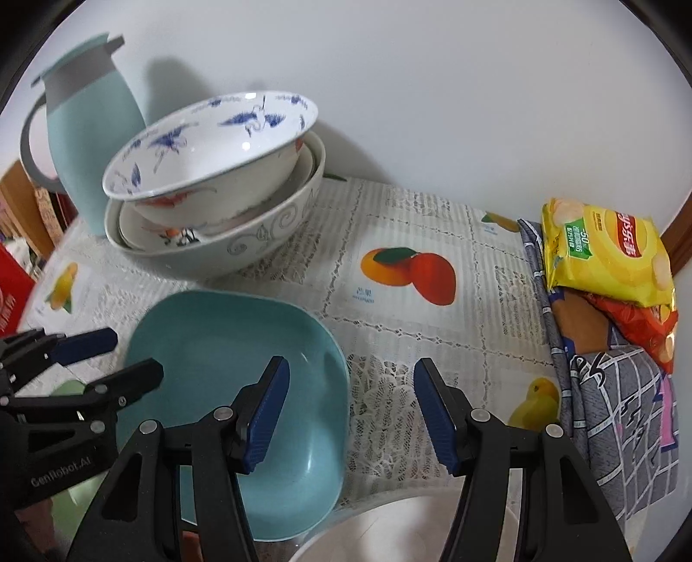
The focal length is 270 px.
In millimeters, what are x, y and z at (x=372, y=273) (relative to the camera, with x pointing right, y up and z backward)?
(16, 17, -210)

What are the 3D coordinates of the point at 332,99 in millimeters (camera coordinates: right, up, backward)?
(-19, 196, -216)

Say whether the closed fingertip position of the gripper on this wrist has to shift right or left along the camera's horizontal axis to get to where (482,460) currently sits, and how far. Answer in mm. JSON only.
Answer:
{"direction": "right", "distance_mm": 34}

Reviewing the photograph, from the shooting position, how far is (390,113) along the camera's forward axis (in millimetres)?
221

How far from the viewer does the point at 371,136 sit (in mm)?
246

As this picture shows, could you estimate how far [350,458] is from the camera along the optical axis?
5.48 inches

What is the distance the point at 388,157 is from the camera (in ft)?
0.863

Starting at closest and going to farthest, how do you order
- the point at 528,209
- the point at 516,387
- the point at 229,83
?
the point at 516,387 → the point at 229,83 → the point at 528,209

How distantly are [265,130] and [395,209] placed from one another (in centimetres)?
15.4

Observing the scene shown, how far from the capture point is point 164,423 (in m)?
0.125

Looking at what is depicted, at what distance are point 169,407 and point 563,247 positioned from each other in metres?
0.335

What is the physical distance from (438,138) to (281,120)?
15.9 cm

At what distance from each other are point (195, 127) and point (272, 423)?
10.81 inches

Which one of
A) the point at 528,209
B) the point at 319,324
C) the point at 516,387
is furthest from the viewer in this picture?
the point at 528,209

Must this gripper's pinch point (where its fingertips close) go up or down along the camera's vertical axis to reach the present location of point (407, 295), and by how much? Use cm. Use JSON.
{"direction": "up", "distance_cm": 3.6}

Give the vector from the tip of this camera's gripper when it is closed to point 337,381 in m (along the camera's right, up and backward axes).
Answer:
(-0.009, -0.011, -0.011)

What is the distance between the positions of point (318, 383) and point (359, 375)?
1.18 inches

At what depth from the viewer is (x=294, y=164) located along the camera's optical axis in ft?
0.574

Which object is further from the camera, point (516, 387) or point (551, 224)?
point (551, 224)

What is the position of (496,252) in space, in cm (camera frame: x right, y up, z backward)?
(14.8, 4.3, -24.2)

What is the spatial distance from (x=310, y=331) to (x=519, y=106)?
28.7cm

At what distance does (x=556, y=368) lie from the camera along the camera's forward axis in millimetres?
174

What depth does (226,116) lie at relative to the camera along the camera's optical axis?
0.204 meters

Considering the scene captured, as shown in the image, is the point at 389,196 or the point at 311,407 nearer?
the point at 311,407

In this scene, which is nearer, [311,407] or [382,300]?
[311,407]

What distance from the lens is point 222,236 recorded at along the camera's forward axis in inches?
5.12

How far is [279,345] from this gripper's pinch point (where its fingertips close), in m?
0.052
